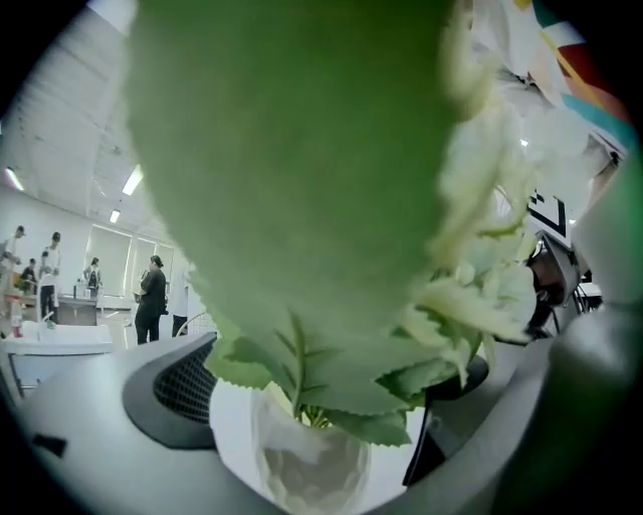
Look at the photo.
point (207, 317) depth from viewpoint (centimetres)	94.9
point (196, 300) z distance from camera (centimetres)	98.7
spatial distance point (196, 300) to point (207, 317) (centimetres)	17.8
